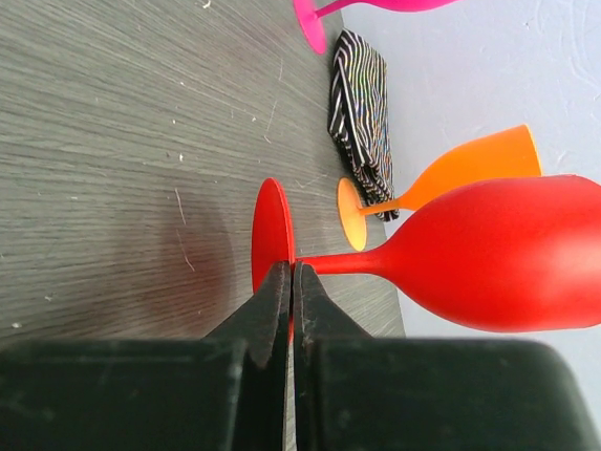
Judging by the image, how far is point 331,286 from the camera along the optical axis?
1.081 feet

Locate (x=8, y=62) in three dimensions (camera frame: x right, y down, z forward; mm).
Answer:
(-92, -52, 128)

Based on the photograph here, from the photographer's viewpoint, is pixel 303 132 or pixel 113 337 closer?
pixel 113 337

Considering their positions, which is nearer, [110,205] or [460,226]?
[110,205]

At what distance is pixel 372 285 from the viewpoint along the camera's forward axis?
428 mm

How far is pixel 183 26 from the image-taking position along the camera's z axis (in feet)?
0.714

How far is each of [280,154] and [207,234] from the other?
11.3cm

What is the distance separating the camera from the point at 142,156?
0.172 meters

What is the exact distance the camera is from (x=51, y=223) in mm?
130

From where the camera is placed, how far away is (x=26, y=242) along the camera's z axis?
0.400ft

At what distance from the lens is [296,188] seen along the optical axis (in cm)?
30.6

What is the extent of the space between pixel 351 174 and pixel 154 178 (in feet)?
0.947

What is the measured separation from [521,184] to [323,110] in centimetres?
23.4

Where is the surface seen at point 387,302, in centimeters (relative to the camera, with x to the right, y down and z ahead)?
(9.8, 8.7, 46.6)

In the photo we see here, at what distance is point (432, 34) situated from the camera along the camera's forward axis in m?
0.565

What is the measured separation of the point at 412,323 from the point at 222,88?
43.2cm

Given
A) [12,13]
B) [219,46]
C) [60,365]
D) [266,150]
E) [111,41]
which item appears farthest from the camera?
[266,150]

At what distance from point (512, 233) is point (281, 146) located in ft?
0.557

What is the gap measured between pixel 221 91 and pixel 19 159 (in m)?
0.135

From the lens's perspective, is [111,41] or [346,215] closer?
[111,41]

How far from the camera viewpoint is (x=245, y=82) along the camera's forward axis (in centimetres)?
26.8

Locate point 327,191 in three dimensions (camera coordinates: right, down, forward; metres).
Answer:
(0.024, -0.030, 0.366)

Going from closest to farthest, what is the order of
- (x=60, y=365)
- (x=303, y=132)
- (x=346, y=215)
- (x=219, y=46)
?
1. (x=60, y=365)
2. (x=219, y=46)
3. (x=303, y=132)
4. (x=346, y=215)
